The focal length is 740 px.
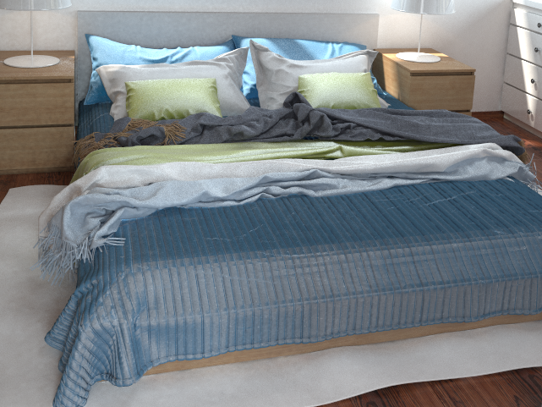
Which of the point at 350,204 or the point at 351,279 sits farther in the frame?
the point at 350,204

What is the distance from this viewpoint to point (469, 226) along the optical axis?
2791 mm

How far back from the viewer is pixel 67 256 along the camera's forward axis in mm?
2683

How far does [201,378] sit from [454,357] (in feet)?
2.69

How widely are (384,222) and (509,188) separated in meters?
0.70

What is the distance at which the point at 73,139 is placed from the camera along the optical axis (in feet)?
12.7

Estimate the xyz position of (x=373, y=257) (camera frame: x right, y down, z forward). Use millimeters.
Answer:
(350, 181, 2597)

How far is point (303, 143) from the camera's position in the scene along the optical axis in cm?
336

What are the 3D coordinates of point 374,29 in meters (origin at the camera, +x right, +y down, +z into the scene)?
(0.67, -1.11, 4.66)

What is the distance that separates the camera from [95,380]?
2370 mm

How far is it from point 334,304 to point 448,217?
0.65 meters

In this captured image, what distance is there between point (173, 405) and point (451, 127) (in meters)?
1.83

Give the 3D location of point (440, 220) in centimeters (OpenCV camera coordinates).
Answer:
(64, 6, 283)

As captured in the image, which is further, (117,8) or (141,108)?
(117,8)

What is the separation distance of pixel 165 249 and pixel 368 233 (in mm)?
711

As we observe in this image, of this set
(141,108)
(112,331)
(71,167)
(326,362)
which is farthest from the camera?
(71,167)

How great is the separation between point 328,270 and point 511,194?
3.32 ft

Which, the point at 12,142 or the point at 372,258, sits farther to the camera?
the point at 12,142

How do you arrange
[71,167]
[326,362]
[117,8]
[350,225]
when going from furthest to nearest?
[117,8] → [71,167] → [350,225] → [326,362]

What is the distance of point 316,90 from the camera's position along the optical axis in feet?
12.9

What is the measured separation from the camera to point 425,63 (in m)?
4.39

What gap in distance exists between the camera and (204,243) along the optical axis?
8.54 feet

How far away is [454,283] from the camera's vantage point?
259 cm
